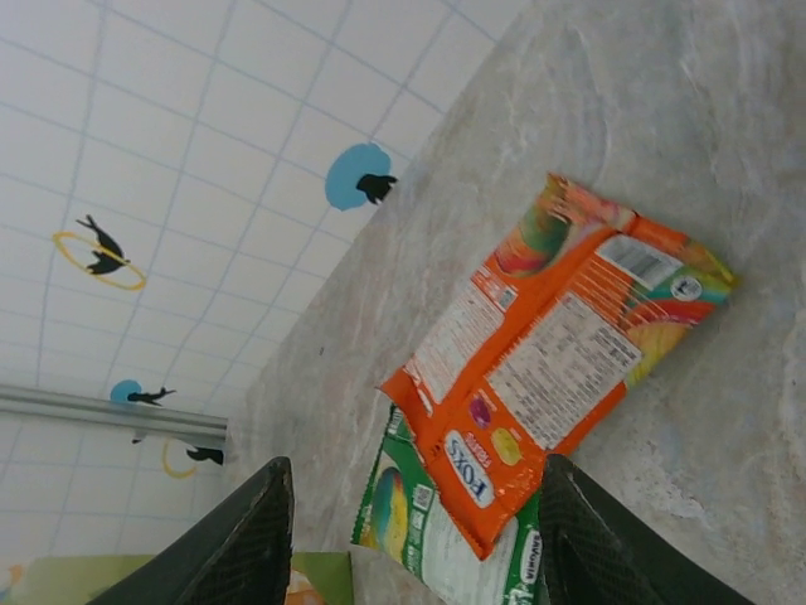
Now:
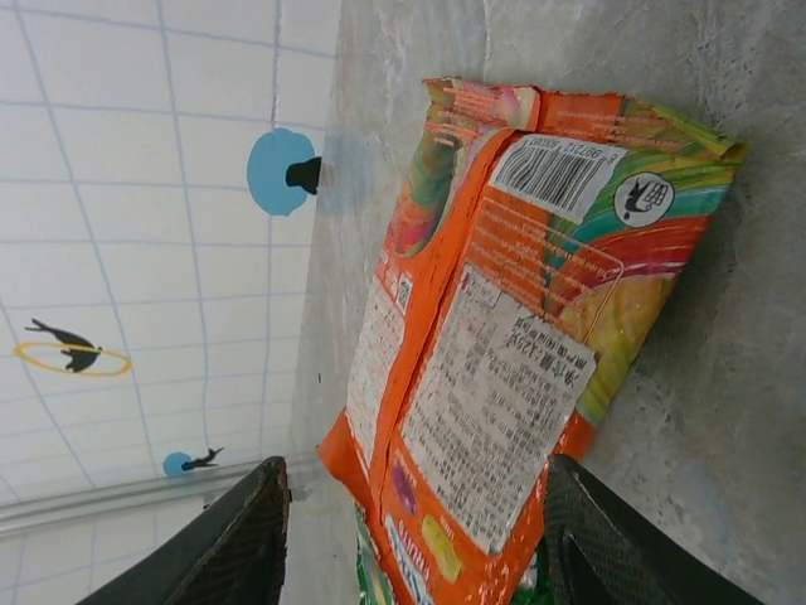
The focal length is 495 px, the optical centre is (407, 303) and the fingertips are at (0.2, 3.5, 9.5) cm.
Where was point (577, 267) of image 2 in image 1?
[644, 310]
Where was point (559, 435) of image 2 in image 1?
[609, 391]
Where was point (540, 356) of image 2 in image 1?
[611, 348]
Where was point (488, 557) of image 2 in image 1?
[543, 451]
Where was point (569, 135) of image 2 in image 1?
[650, 244]
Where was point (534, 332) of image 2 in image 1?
[610, 336]
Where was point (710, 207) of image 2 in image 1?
[717, 301]
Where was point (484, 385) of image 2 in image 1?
[568, 357]
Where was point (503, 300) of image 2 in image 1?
[593, 316]
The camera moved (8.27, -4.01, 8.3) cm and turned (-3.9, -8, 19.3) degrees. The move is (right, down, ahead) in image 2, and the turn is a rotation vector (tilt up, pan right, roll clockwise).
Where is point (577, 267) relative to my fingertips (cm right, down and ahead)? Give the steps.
In image 1: (644, 310)
Lens distortion: small
Without the rotation = (644, 310) rotated by (3.9, 8, -19.3) degrees = (718, 178)
Parallax in x = 718 - 577 = 141 px
Pixels from centre = 718 - 407 = 311 px
Depth = (focal length * move right - pixels from centre * move ahead) / parallax = (495 * 8.27 - 311 * 8.3) / 141 = (4093.65 - 2581.3) / 141 = 1512.35 / 141 = 10.7 cm
Right of the camera = (x - centre x) * depth / focal length = (577 - 407) * 10.7 / 495 = 3.7 cm
Down from the camera = (y - centre y) * depth / focal length = (267 - 303) * 10.7 / 495 = -0.8 cm
From the fingertips = (right, down, depth) - fingertips = (3.7, -0.8, 10.7) - (0.2, 3.5, 9.5) = (3.5, -4.3, 1.2) cm
Between the fingers? no
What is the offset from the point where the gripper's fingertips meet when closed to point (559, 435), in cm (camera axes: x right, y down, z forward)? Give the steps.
In image 1: (609, 391)
Lens distortion: small
Without the rotation = (609, 391) rotated by (3.9, 8, -19.3) degrees = (706, 274)
Parallax in y = 274 - 435 = -161 px
Pixels from centre = 274 - 303 = -29 px
Depth = (focal length * move down - pixels from centre * move ahead) / parallax = (495 * (-4.01) - (-29) * 8.3) / (-161) = (-1984.95 - (-240.7)) / (-161) = -1744.25 / (-161) = 10.8 cm
Right of the camera = (x - centre x) * depth / focal length = (559 - 407) * 10.8 / 495 = 3.3 cm
Down from the camera = (y - centre y) * depth / focal length = (435 - 303) * 10.8 / 495 = 2.9 cm
From the fingertips = (right, down, depth) - fingertips = (3.3, 2.9, 10.8) - (0.2, 3.5, 9.5) = (3.1, -0.6, 1.3) cm
Between the fingers? maybe
